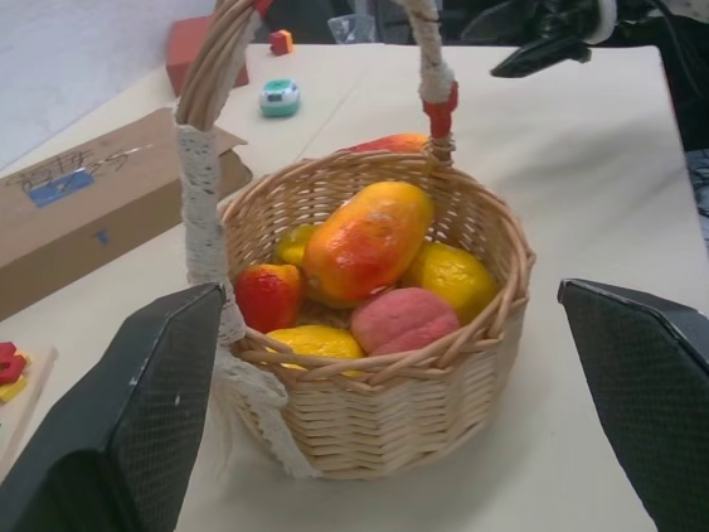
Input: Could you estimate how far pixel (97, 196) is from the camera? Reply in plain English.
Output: 47.5 centimetres from the camera.
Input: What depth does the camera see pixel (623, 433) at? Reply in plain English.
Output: Close to 8.3 centimetres.
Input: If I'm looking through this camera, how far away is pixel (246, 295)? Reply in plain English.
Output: Maybe 32.8 centimetres.
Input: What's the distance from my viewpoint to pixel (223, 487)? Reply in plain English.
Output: 28.5 centimetres or so.
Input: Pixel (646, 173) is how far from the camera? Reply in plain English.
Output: 47.8 centimetres from the camera.
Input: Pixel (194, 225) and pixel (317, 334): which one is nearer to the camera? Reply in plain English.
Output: Pixel (194, 225) is nearer.
